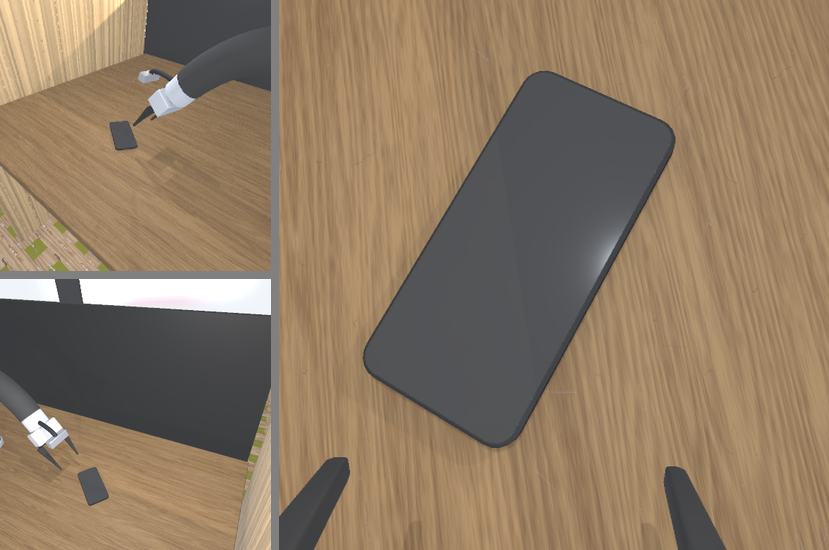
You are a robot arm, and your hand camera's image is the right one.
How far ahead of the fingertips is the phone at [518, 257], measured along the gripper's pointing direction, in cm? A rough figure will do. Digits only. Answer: 11
